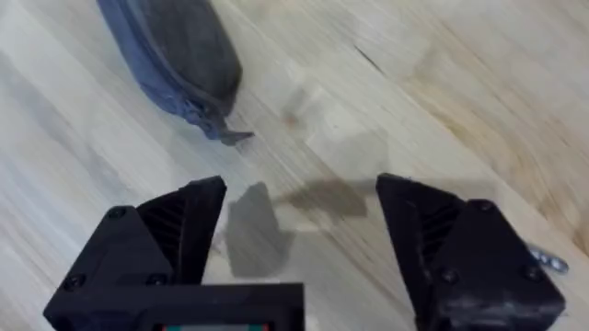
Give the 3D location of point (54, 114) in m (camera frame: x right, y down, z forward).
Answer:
(-0.225, -0.043, 0.311)

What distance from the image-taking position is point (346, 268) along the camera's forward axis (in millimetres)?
281

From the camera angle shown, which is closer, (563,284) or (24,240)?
(563,284)

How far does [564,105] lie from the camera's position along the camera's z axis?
0.904 ft

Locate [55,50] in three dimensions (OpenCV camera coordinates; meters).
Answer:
(-0.227, -0.103, 0.315)

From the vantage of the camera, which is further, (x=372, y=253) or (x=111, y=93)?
(x=111, y=93)

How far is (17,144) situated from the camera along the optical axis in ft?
1.026

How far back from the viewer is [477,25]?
0.934 feet

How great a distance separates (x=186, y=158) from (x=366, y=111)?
16.3 cm

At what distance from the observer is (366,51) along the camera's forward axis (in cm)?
29.1

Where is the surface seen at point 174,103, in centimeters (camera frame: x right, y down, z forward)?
(-9.5, -4.4, 25.9)

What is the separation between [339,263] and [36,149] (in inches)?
11.58

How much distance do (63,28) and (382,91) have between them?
0.983 feet

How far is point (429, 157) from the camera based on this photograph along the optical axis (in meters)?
0.282

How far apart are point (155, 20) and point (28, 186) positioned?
21.4cm

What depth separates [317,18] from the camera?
0.971 ft

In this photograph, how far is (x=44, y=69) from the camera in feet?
1.032

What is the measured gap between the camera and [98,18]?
31.2 cm

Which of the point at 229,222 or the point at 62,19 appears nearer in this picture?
the point at 229,222

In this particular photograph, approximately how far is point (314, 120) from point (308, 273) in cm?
13.0

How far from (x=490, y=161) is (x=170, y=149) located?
0.896 feet
